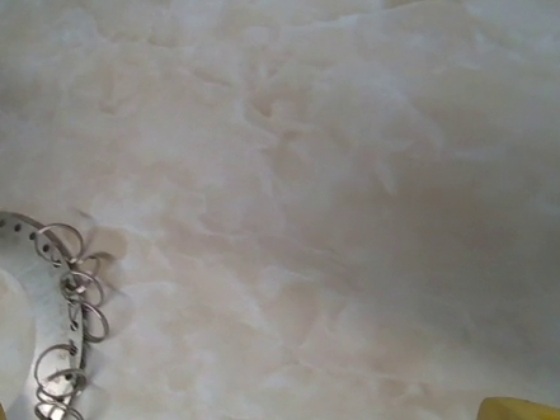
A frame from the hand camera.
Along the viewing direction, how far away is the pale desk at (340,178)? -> Estimated at 22.2 cm.
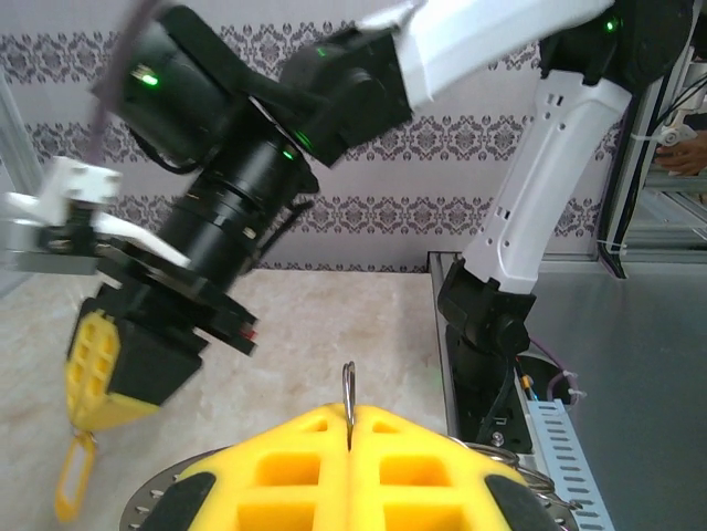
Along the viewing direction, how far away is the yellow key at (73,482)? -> Estimated at 24.3 cm.
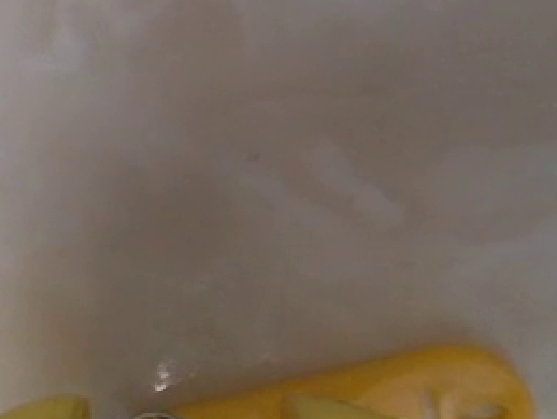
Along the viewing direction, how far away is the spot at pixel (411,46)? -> Estimated at 8.5 cm.
